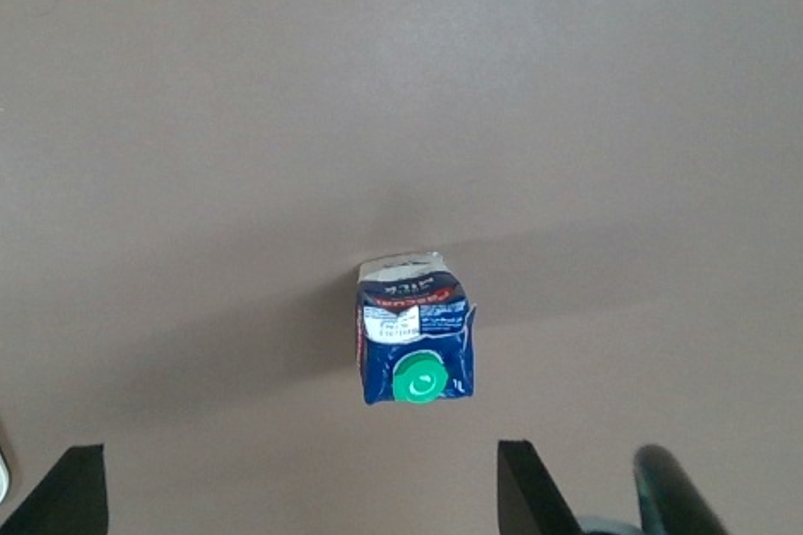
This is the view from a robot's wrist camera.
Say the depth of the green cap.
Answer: 16.1 inches
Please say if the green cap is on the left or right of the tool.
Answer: right
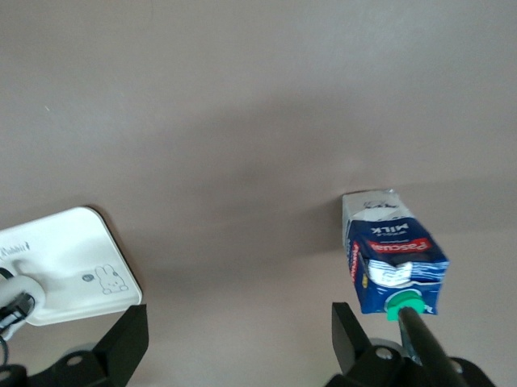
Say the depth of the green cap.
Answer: 10.6 inches
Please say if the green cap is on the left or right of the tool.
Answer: right
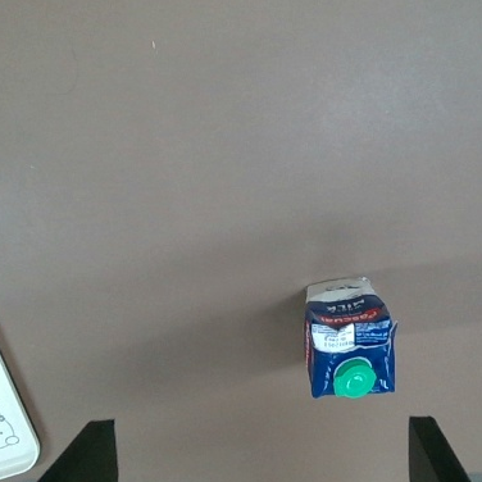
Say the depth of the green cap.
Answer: 15.6 inches
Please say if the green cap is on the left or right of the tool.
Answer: right
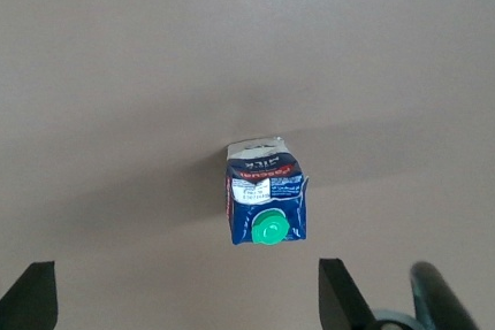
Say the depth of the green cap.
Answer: 15.7 inches
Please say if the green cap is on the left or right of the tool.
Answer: right
